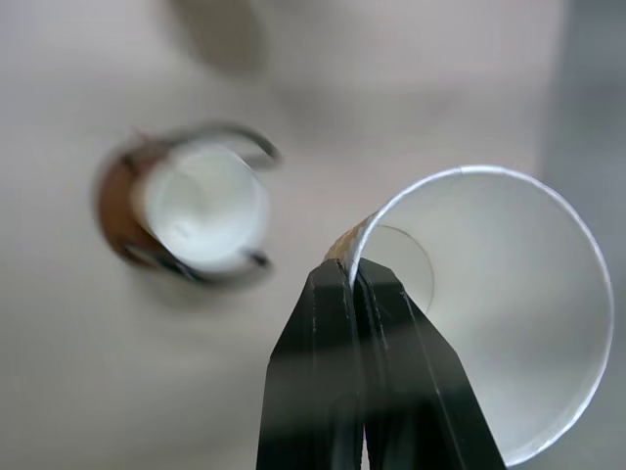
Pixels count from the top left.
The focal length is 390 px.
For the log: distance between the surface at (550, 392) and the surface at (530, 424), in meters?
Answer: 0.010 m
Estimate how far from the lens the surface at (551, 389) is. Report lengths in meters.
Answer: 0.091 m
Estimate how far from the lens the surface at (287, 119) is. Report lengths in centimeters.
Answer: 35.8 cm
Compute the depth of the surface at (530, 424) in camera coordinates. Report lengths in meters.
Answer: 0.086 m
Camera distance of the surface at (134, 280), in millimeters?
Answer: 291 mm
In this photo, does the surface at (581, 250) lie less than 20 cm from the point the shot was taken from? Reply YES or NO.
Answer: YES
